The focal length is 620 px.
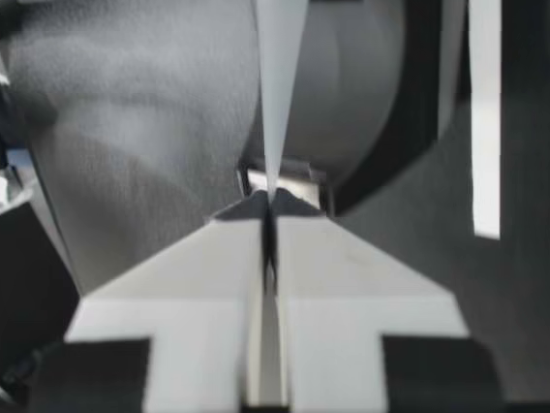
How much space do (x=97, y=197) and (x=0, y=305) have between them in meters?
1.741

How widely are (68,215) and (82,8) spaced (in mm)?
164

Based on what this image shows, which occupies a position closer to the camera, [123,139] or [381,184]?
[381,184]

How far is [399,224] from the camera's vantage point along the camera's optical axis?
9.39 inches

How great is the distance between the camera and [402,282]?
0.071m

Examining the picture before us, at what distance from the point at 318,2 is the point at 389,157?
4.6 centimetres

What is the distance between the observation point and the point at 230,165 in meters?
0.286

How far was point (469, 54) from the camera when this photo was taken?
0.188m

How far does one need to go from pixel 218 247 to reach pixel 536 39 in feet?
0.428

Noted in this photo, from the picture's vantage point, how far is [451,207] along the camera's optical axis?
220 mm

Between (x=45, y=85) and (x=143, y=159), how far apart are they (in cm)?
8.3

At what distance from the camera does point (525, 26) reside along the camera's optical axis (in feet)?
0.571

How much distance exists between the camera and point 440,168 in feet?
0.706

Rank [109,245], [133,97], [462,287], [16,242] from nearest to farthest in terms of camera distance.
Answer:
[462,287] < [133,97] < [109,245] < [16,242]

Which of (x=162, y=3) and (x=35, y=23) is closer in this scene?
(x=162, y=3)

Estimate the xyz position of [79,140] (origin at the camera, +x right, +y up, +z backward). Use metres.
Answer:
(-0.115, 0.039, -0.363)

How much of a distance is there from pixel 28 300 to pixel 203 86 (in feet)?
6.266

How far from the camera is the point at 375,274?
74 millimetres

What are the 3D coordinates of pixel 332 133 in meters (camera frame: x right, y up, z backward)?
(0.016, 0.020, -0.171)

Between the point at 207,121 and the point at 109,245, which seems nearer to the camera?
the point at 207,121

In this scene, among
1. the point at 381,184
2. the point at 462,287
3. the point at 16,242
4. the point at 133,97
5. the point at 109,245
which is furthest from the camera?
the point at 16,242

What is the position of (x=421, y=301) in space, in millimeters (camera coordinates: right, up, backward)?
(16, -10, -66)

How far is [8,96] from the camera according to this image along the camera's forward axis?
1.304ft
